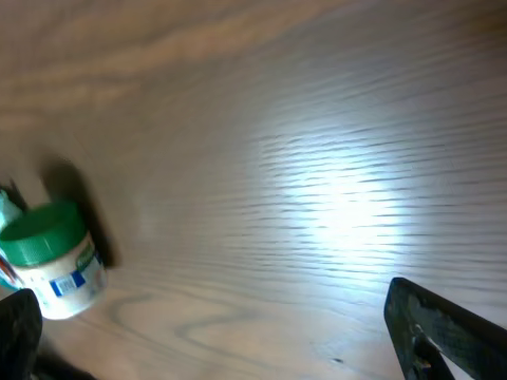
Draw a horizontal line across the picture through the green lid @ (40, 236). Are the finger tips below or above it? Below.
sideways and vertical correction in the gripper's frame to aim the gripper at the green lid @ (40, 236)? Left by 4.9 inches, down by 2.7 inches.
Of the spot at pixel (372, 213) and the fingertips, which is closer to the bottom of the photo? The fingertips.
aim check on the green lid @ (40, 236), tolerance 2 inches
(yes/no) No.
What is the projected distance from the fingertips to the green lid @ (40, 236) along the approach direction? About 5.8 inches.
